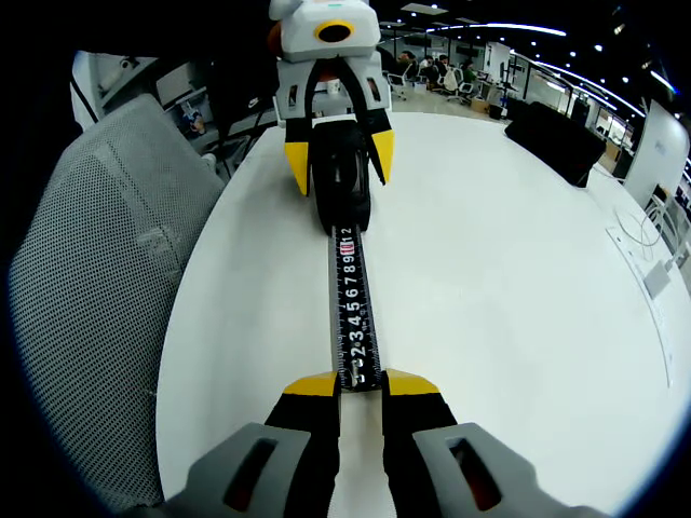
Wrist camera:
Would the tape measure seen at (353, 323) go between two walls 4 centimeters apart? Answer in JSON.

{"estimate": true}

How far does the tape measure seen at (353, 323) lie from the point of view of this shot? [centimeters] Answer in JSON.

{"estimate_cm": 13.5}

